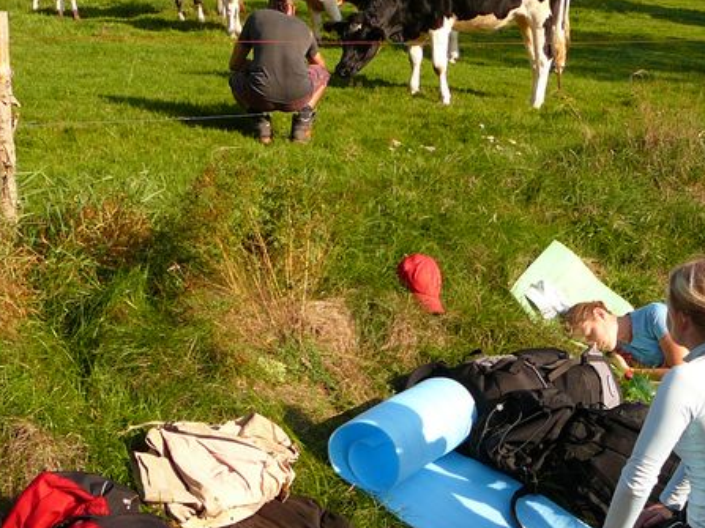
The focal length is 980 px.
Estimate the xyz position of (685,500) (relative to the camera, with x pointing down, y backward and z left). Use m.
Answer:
(1.10, -4.67, -1.54)

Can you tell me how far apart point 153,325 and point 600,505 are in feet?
8.76

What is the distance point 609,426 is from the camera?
550 cm

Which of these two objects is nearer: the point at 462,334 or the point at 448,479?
the point at 448,479

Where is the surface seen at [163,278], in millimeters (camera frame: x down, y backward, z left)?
(89, -6061, 1188)

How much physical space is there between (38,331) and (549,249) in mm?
4205

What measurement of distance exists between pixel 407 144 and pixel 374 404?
4.62m

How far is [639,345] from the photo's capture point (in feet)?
22.7

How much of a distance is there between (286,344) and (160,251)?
1000mm

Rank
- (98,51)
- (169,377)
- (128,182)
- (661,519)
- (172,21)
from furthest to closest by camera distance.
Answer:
(172,21) > (98,51) > (128,182) > (169,377) > (661,519)

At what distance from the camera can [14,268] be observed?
5.56 m

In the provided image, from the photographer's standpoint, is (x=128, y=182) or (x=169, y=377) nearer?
(x=169, y=377)

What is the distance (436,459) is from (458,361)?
1279mm

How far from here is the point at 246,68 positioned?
9.51 metres

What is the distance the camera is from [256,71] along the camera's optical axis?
9.39 meters

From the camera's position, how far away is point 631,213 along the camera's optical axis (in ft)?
29.7

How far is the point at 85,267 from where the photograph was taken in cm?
592

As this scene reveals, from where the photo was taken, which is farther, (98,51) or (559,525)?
(98,51)

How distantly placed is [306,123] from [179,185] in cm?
237

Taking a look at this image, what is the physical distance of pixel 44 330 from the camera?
18.2 ft

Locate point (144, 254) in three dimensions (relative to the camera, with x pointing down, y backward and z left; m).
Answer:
(-0.06, -6.16, 1.33)

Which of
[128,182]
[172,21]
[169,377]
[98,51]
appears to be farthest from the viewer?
[172,21]

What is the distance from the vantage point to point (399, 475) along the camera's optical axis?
17.1 feet
